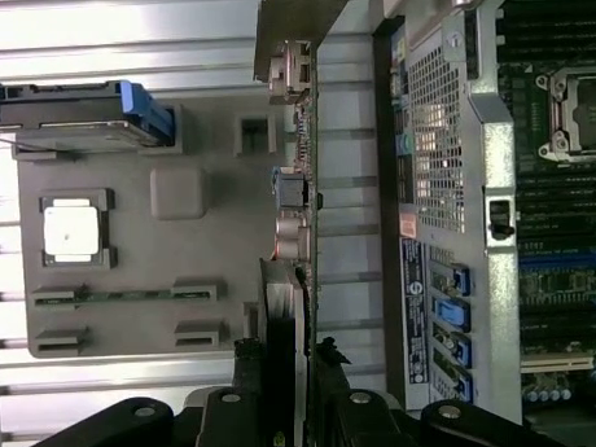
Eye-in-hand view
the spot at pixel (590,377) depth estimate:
430 mm
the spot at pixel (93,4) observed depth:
401 mm
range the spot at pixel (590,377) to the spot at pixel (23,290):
470 mm
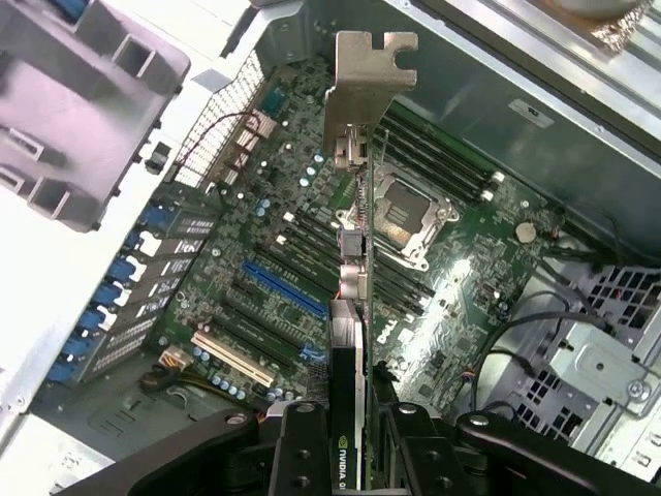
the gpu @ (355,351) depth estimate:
137 mm
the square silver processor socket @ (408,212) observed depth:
387 mm
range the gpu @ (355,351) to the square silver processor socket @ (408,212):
268 mm
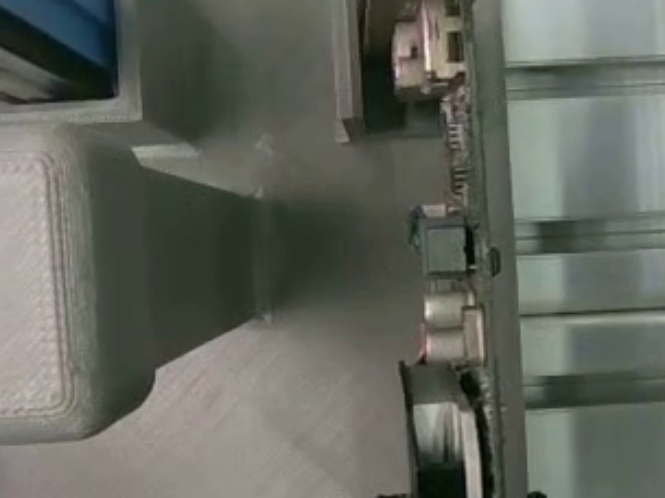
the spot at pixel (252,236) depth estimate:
211 mm
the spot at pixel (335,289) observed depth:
215 mm
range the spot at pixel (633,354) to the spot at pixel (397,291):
64 mm
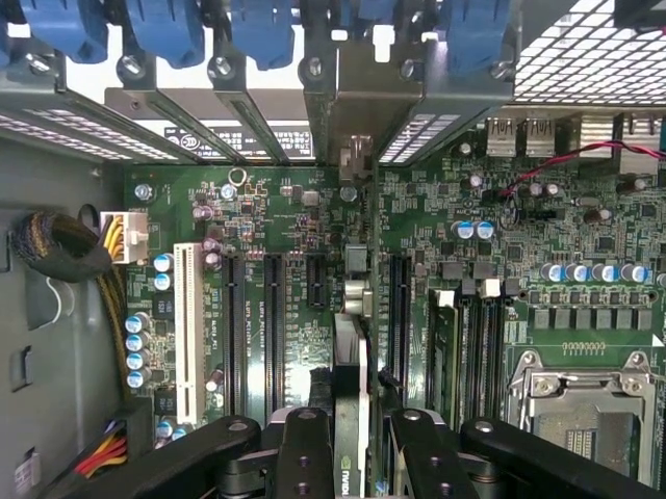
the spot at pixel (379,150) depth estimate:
155 mm
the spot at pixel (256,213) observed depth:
201 mm
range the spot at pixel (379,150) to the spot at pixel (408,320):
88 mm
